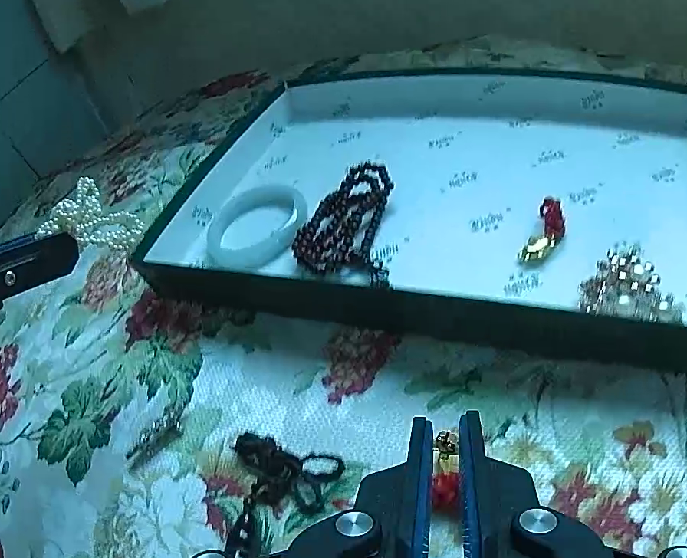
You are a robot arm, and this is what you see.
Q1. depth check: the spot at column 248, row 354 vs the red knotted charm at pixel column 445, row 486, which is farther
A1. I'd go with the spot at column 248, row 354.

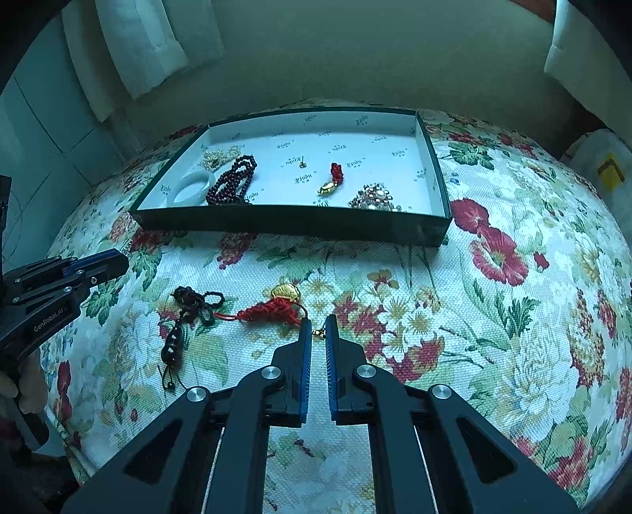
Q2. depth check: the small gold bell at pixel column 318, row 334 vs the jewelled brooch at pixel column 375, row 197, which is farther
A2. I'd go with the jewelled brooch.

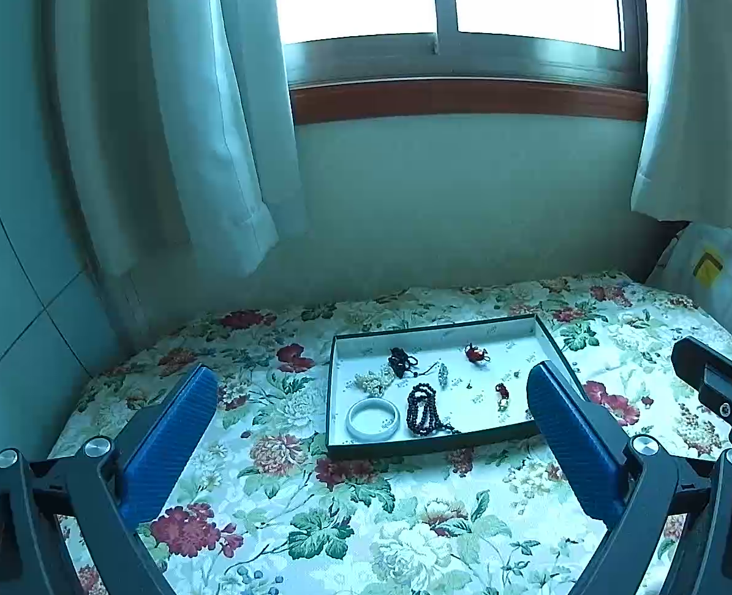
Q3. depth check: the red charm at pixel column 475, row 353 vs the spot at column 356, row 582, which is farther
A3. I'd go with the red charm at pixel column 475, row 353.

